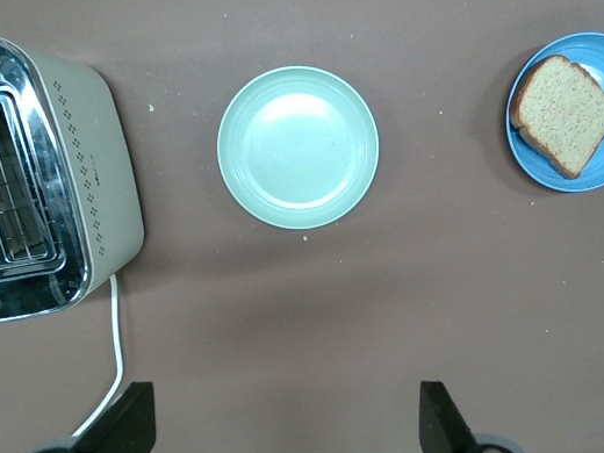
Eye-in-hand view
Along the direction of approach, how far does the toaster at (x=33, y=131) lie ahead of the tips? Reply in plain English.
22.7 cm ahead.
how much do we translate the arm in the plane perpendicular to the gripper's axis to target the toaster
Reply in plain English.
Translate 23.2 cm to the left and 11.9 cm up.
